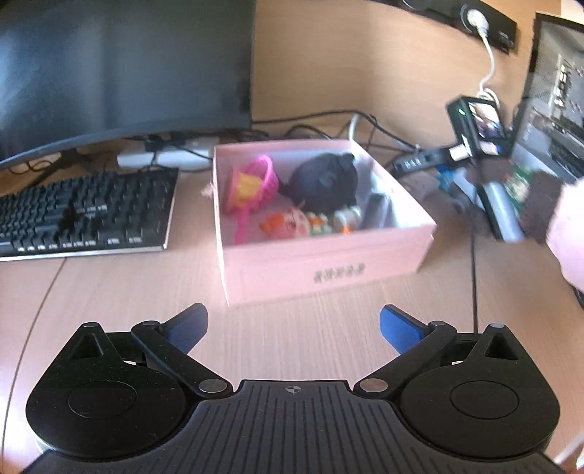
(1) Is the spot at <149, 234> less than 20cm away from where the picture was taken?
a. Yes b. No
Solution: b.
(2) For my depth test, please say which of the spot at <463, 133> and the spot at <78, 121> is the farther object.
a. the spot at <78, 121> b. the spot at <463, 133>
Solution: a.
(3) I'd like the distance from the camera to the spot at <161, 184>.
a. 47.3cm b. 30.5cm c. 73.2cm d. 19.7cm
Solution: b.
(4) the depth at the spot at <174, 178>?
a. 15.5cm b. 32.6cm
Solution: b.
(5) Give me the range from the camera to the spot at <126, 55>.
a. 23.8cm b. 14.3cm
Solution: a.
